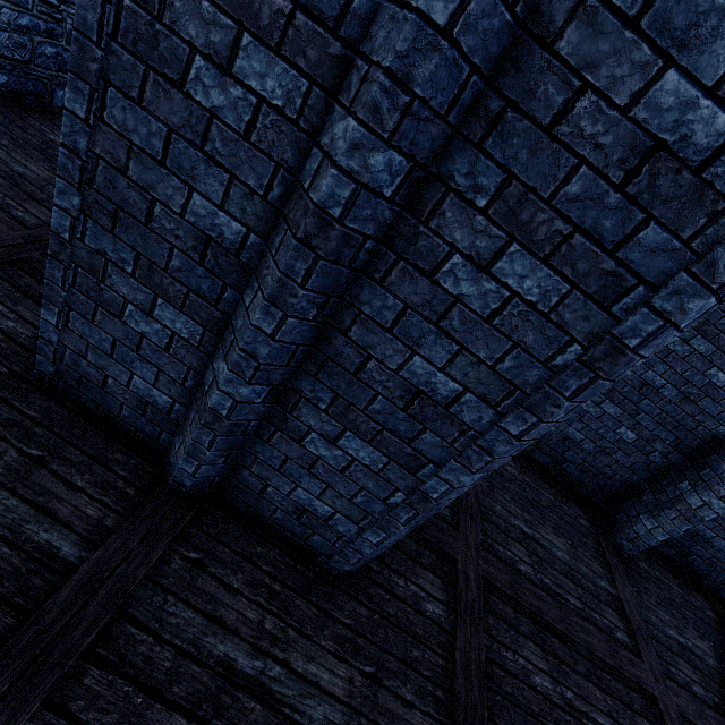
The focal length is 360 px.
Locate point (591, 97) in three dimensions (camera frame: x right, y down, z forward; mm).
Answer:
(879, -1013, 1389)

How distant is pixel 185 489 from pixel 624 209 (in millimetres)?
3316

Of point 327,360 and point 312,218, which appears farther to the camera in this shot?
point 327,360

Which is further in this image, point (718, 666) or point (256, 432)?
point (718, 666)

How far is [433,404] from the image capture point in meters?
2.18

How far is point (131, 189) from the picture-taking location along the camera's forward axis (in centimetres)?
204

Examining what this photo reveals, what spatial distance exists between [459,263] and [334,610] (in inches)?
115

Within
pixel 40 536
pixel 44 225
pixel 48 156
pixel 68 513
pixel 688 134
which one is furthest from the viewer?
pixel 48 156

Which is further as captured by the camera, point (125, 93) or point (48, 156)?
point (48, 156)

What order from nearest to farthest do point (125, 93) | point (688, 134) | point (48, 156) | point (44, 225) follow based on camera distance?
point (688, 134) → point (125, 93) → point (44, 225) → point (48, 156)

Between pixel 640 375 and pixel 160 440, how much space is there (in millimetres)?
6613

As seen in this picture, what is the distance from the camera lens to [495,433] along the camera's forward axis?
2152mm

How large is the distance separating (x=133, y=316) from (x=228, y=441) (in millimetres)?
1069

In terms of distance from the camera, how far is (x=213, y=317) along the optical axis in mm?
2299

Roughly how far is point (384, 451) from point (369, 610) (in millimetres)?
1739

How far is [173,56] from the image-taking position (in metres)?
1.68

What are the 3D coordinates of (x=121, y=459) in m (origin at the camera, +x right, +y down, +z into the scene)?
(-1.94, 0.78, 2.92)

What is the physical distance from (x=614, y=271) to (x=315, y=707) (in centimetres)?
326

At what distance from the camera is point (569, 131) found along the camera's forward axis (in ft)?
4.76

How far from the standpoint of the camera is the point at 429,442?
231cm

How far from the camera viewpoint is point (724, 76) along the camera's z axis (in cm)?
128

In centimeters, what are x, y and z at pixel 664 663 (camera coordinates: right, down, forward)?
(406, 404, 488)

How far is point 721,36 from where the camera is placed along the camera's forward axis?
4.06ft
